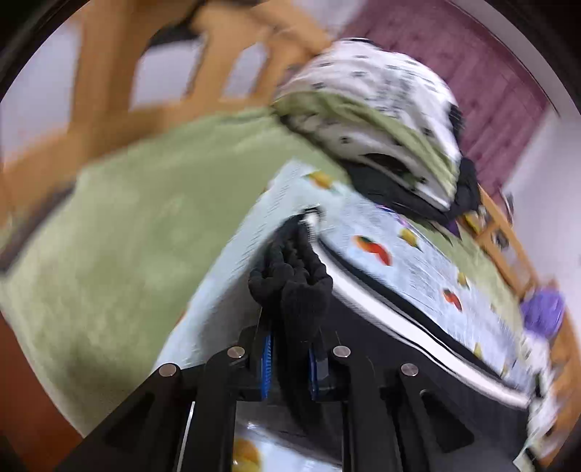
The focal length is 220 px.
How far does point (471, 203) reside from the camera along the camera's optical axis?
0.614m

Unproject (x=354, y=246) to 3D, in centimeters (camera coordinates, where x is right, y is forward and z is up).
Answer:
(10.6, 33.9, 0.9)

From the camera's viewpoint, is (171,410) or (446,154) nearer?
(171,410)

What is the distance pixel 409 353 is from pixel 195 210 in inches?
12.35

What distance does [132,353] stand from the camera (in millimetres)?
121

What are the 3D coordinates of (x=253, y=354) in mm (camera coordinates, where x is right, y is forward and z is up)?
(-12, 76, -38)

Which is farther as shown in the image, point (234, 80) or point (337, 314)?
point (234, 80)

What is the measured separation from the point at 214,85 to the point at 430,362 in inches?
25.21

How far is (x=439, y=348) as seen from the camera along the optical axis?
10.03 inches

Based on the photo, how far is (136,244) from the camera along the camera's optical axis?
17.5 centimetres

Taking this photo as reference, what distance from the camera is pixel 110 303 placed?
0.133 m

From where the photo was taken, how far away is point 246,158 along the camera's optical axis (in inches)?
14.85

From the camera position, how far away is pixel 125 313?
136mm

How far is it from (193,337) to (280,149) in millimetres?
437

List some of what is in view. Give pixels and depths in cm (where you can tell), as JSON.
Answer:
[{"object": "black pants", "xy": [290, 286]}, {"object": "green blanket", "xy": [127, 225], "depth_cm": 18.0}, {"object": "wooden bed rail", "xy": [108, 84]}]

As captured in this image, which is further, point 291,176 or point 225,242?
point 291,176

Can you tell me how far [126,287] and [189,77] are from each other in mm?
392

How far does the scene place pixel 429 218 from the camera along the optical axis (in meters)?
0.586
